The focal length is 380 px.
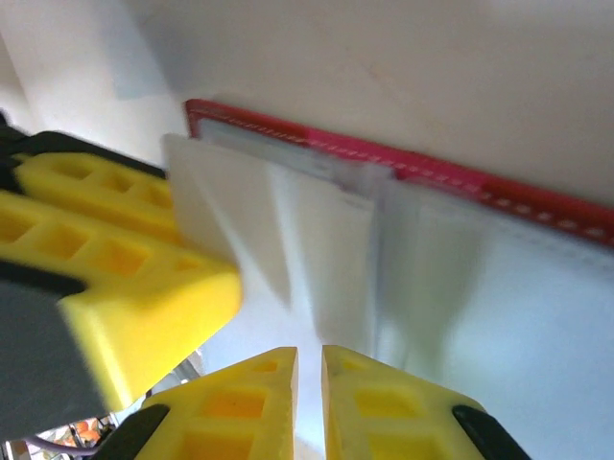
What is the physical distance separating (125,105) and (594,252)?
20.3 cm

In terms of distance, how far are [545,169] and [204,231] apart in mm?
82

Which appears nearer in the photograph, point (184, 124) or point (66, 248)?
point (66, 248)

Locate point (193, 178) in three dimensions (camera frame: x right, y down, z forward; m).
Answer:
(-0.030, -0.014, 0.102)

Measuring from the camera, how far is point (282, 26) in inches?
3.35

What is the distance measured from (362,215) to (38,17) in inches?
12.50

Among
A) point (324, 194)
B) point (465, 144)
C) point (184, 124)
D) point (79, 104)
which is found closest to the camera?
point (465, 144)

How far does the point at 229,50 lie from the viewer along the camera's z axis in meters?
0.104

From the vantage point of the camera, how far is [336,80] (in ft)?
0.259

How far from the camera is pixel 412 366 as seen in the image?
9.0cm

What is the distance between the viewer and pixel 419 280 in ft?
0.256

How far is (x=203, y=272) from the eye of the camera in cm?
9.3

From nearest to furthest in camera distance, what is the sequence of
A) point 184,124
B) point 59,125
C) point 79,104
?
point 184,124, point 79,104, point 59,125

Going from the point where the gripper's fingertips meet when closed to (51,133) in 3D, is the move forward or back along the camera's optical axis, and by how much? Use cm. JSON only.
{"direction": "forward", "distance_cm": 2.3}

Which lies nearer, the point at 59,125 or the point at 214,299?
the point at 214,299

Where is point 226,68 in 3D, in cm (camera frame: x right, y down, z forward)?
(-2.3, -4.7, 10.8)

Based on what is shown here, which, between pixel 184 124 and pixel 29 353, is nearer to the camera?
pixel 29 353

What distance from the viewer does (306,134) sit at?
9.0 cm

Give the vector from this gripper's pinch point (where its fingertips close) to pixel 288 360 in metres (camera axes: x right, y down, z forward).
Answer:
(-0.005, -0.006, -0.013)

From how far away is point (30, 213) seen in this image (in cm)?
8.6

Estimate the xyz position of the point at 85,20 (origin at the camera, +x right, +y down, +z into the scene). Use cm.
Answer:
(-11.2, -10.7, 19.1)

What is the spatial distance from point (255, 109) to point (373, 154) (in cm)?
4.3

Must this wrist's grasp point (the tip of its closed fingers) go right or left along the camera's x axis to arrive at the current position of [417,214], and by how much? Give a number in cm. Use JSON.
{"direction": "right", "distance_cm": 2.0}

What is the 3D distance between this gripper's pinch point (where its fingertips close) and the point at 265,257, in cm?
3.0

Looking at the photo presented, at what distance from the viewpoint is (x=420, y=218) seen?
72 millimetres

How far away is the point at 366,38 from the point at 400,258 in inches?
1.71

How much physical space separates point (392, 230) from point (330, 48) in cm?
4.0
